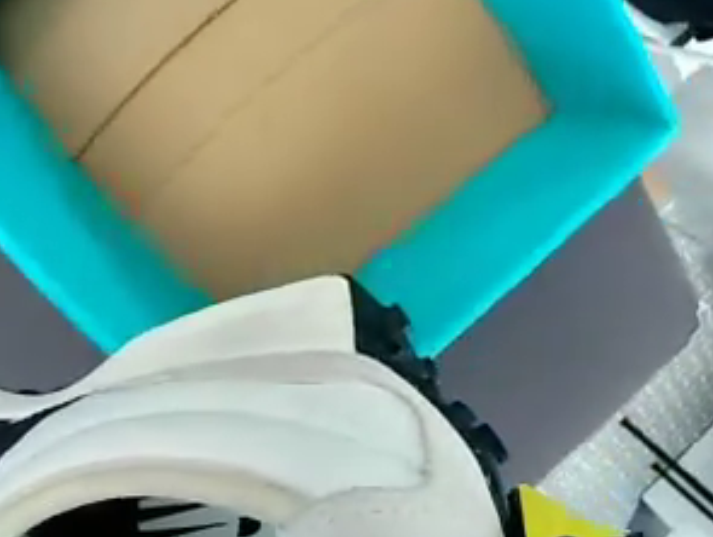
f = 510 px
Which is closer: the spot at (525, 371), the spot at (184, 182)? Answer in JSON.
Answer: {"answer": "spot at (184, 182)"}
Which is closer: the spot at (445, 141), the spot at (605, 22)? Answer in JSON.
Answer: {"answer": "spot at (605, 22)"}
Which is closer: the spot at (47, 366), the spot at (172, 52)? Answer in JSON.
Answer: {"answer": "spot at (172, 52)"}
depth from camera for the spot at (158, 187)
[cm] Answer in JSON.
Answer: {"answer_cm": 33.3}
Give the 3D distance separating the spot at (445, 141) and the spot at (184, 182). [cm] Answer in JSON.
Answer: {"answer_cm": 18.6}
